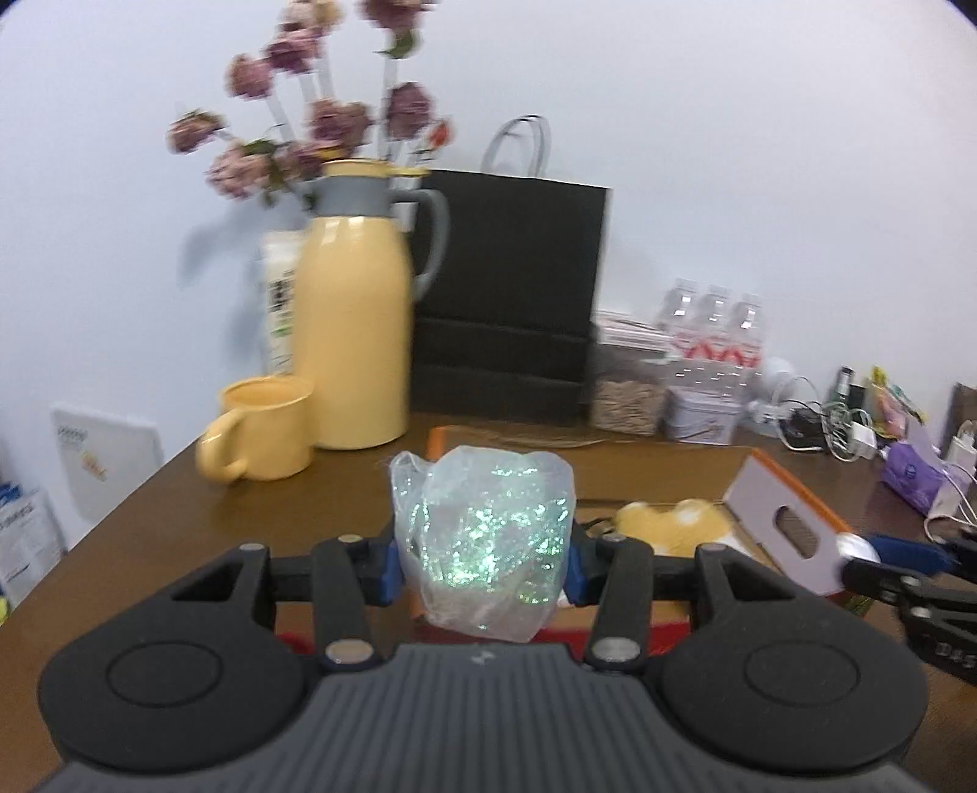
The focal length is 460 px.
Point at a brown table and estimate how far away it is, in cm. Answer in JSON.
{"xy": [184, 525], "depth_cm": 31.8}
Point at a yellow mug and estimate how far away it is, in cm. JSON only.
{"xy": [262, 435], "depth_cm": 38.9}
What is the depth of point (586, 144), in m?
0.598
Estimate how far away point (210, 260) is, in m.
0.668
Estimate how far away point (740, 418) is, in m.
0.717
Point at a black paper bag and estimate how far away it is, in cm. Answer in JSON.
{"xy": [512, 288], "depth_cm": 57.4}
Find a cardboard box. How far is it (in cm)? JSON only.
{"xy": [788, 518], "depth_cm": 34.2}
